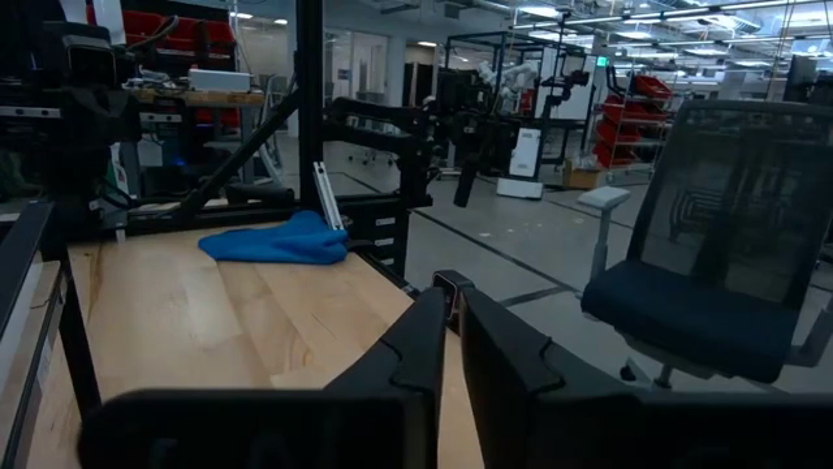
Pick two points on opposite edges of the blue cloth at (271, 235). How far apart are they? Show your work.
True size ~ 21.0 cm
Endpoints: (218, 234), (348, 238)
Apparent size = sqrt((348 - 218)**2 + (238 - 234)**2) = 130 px
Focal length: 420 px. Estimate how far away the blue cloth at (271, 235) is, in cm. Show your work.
Depth = focal length * true size / apparent size = 420 * 21.0 / 130 = 67.8 cm
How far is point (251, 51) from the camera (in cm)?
403.9
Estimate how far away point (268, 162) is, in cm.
264.3
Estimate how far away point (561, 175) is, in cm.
542.7
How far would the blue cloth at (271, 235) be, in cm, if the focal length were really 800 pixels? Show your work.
Depth = focal length * true size / apparent size = 800 * 21.0 / 130 = 129.2 cm
